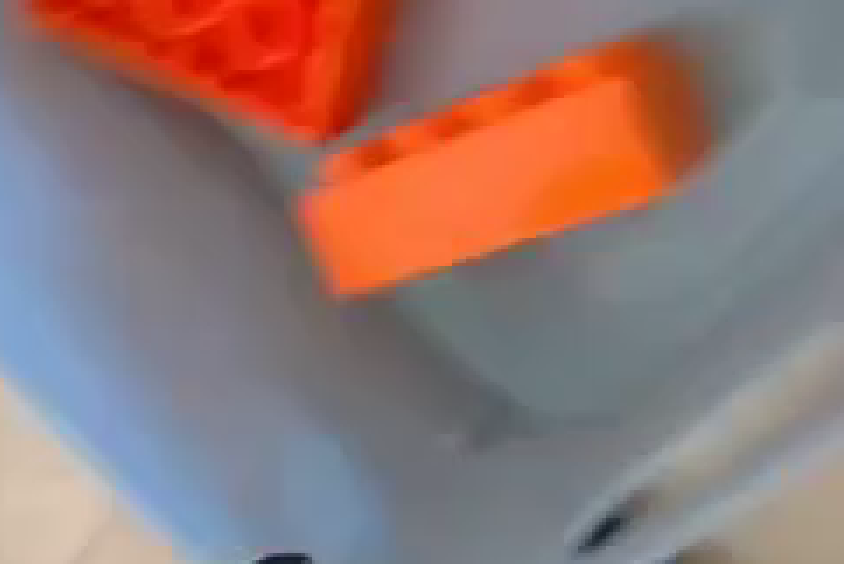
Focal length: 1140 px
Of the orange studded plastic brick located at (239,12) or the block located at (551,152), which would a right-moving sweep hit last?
the block
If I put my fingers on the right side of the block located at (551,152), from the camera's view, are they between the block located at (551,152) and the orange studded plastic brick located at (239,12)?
no
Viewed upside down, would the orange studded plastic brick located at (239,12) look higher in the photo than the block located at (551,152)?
no
